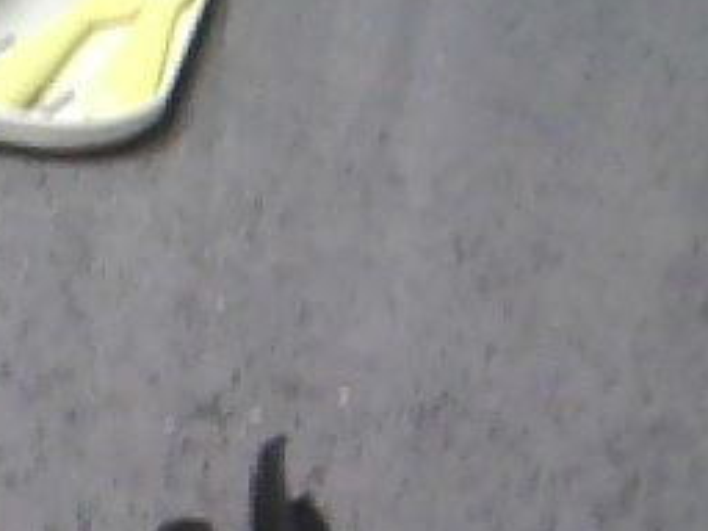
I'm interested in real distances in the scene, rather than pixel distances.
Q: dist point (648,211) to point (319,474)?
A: approximately 16.6 cm
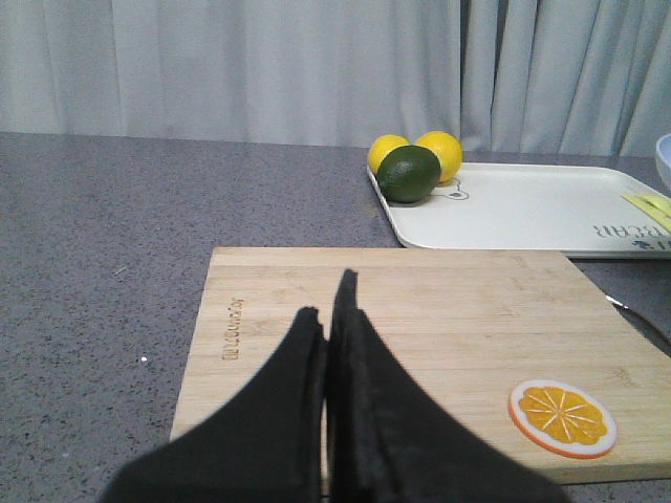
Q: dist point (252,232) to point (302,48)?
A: approximately 35.5 cm
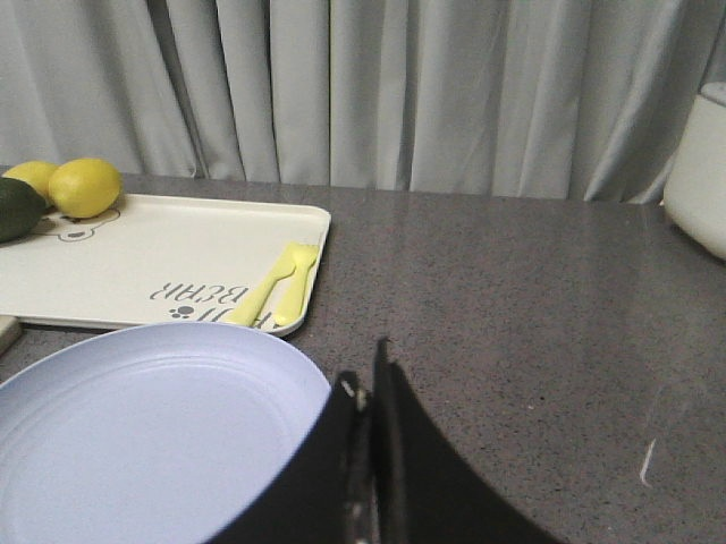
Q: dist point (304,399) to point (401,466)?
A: approximately 31.2 cm
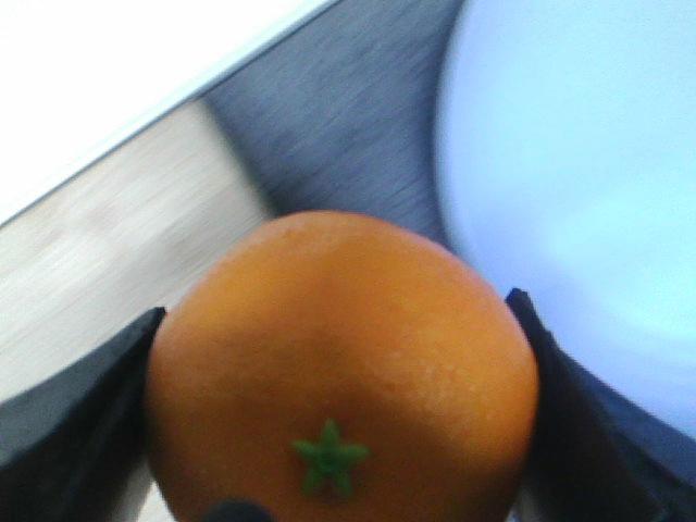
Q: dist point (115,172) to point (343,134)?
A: approximately 8.7 cm
